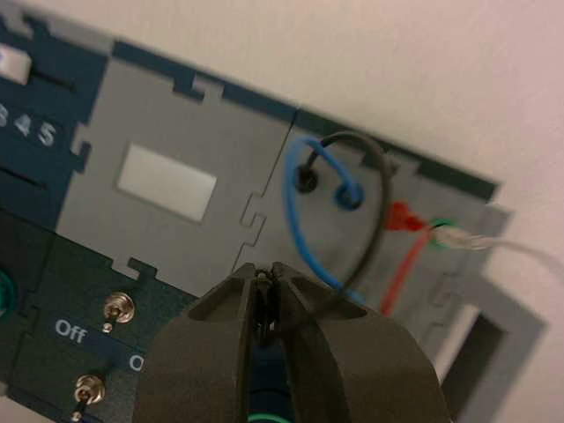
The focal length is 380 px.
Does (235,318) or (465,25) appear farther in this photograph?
(465,25)

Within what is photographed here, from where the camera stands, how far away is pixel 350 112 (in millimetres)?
182

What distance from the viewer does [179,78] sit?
0.181 metres

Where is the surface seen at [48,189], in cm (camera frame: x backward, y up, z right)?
(-19.0, 1.2, -12.7)

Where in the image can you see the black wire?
[386,196]

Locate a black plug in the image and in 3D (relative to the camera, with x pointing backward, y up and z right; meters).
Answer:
(304,181), at (-0.181, 0.014, 0.010)

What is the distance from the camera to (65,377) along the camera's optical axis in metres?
0.201

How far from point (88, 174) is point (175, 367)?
0.154 metres

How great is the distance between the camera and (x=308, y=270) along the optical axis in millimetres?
188

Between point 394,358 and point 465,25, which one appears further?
point 465,25

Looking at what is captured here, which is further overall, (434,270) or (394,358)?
(434,270)

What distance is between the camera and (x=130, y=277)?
0.193m

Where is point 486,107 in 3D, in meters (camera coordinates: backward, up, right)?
(-0.179, 0.047, 0.091)

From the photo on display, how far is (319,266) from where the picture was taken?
187 millimetres

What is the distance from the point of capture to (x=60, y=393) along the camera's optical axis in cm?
20.2

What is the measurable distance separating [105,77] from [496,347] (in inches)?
9.17

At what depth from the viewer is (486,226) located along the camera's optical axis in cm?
18.1

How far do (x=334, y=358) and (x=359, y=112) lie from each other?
135 mm

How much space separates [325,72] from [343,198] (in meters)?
0.060
